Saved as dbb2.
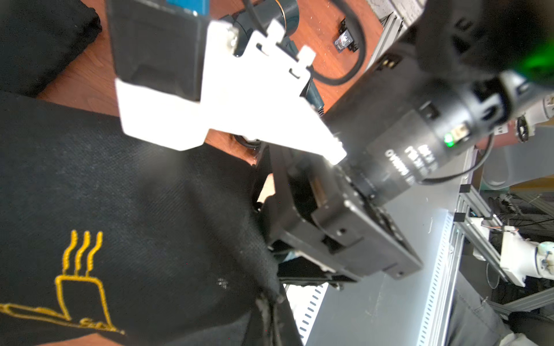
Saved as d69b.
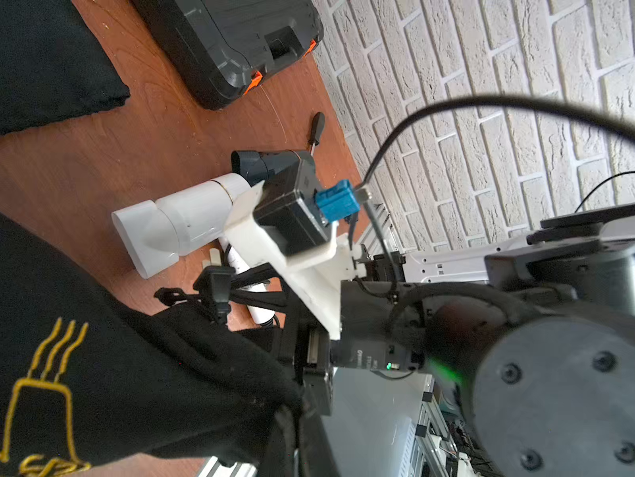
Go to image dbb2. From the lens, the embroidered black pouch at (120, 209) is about 4.1 inches away.
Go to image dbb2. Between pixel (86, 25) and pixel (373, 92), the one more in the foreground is pixel (373, 92).
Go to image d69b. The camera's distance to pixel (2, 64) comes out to 8.6 inches.
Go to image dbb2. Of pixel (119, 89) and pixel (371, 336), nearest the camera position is pixel (119, 89).
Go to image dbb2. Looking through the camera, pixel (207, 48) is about 2.6 inches away.
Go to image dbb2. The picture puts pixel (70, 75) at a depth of 9.4 inches.
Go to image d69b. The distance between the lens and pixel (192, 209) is 11.3 inches.
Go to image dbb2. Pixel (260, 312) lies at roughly 2.9 inches from the camera.
